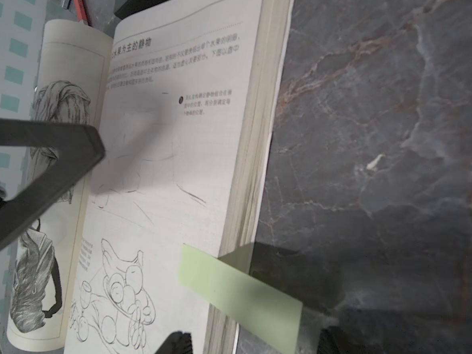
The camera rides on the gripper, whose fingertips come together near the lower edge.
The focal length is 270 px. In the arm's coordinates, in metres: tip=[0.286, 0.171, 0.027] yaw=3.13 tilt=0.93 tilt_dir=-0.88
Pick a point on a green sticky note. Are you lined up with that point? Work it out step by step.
Green sticky note: at (243, 299)
Going straight down, the gripper lands at: (270, 347)
Gap right in the picture: about -0.014 m
Gap up in the picture: about 0.014 m
Picture right, in the arm's axes = (cos(yaw), sin(yaw)) = (cos(3.13), sin(3.13)) = (-1.000, 0.012)
Picture up, in the arm's axes = (-sin(yaw), cos(yaw)) = (-0.012, -1.000)
Move = gap right * picture right + gap up * picture up = -0.014 * (-1.000, 0.012) + 0.014 * (-0.012, -1.000) = (0.014, -0.014) m
Target = tip + move = (0.286, 0.171) + (0.014, -0.014) = (0.300, 0.157) m
Distance to move = sqrt(0.014^2 + (-0.014)^2) = 0.01980 m
Lined up (within 0.02 m)? 0.01980 < 0.02, so yes
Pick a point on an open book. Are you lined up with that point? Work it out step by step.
Open book: at (167, 132)
Going straight down, the gripper lands at: (270, 347)
Gap right in the picture: about -0.077 m
Gap up in the picture: about 0.101 m
Picture right, in the arm's axes = (cos(yaw), sin(yaw)) = (cos(3.13), sin(3.13)) = (-1.000, 0.012)
Picture up, in the arm's axes = (-sin(yaw), cos(yaw)) = (-0.012, -1.000)
Move = gap right * picture right + gap up * picture up = -0.077 * (-1.000, 0.012) + 0.101 * (-0.012, -1.000) = (0.076, -0.102) m
Target = tip + move = (0.286, 0.171) + (0.076, -0.102) = (0.362, 0.069) m
Distance to move = sqrt(0.076^2 + (-0.102)^2) = 0.127 m
Lined up (within 0.02 m)? 0.127 >= 0.02, so no
